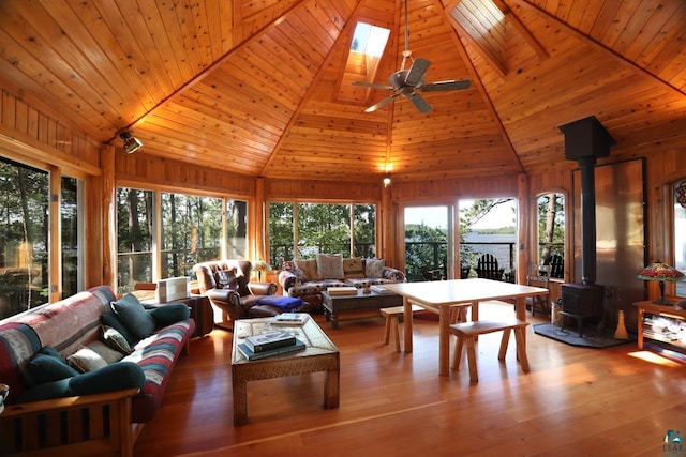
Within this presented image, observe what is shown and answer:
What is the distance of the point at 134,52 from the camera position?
2.81m

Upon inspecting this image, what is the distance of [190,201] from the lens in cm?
536

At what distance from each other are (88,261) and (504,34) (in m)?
5.74

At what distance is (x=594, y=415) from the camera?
240 cm

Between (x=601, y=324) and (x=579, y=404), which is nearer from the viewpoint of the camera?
(x=579, y=404)

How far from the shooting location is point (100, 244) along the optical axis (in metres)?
3.84

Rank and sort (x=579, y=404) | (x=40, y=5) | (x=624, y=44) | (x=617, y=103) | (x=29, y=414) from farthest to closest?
(x=617, y=103) → (x=624, y=44) → (x=579, y=404) → (x=40, y=5) → (x=29, y=414)

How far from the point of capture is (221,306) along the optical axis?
4414mm

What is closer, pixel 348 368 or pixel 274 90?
pixel 348 368

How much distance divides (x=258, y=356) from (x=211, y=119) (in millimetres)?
3476

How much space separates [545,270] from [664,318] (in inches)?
73.2

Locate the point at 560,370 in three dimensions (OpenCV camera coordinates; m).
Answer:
(2.07, 1.36, 3.17)

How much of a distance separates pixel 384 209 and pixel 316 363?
474cm

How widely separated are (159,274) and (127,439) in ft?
11.0

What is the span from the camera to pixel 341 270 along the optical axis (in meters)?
6.18

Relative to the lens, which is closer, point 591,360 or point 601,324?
point 591,360

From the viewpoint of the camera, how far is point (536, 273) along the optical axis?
5789 mm

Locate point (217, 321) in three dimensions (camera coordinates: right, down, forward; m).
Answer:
(-1.87, 1.38, 4.91)

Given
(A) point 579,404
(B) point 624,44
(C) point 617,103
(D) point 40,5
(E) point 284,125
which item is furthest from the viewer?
(E) point 284,125

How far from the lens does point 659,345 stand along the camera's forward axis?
3.76 meters

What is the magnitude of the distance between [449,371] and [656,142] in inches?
153

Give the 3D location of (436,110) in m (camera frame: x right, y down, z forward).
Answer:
(1.52, -1.91, 5.37)

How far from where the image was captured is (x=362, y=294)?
15.5 feet
